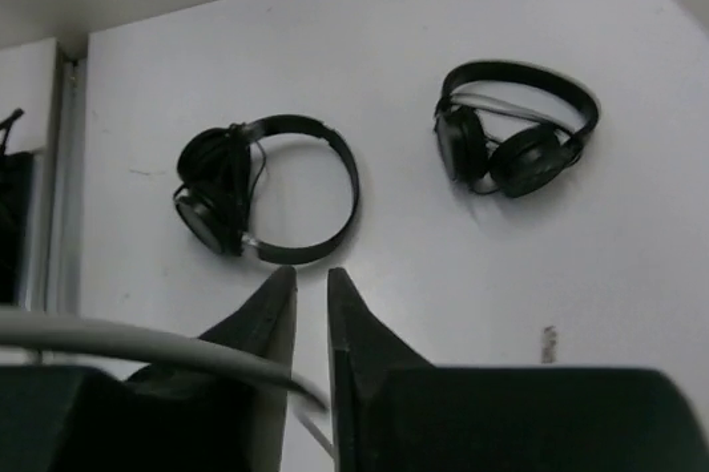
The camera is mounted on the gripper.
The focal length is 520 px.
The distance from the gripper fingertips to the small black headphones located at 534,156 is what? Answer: 0.342m
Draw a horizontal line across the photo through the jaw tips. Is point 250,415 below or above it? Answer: Below
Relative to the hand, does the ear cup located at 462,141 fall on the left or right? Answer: Right
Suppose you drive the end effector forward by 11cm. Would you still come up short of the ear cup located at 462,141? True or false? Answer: True
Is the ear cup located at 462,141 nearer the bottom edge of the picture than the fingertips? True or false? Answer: False
